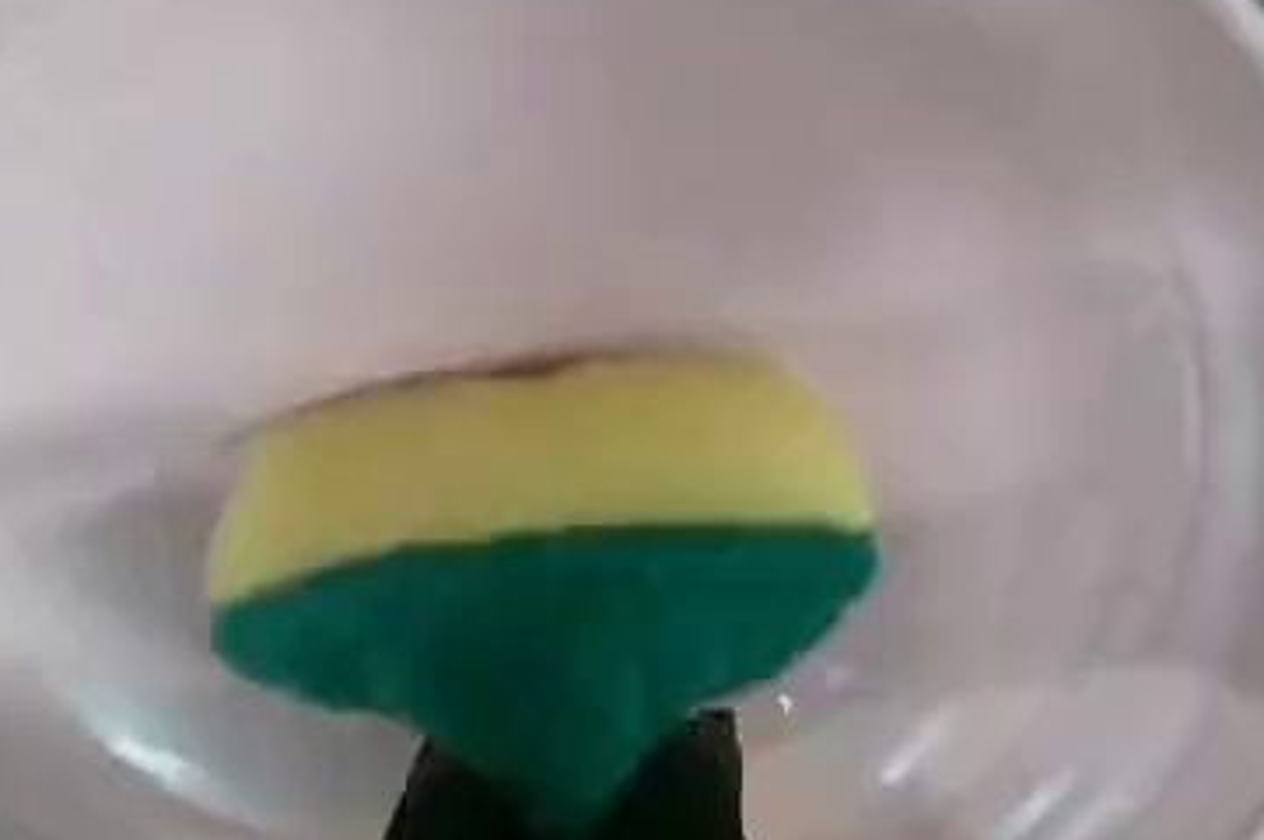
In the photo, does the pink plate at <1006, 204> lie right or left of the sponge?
right

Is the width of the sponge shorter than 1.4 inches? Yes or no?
No

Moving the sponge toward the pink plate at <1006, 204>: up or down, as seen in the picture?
up

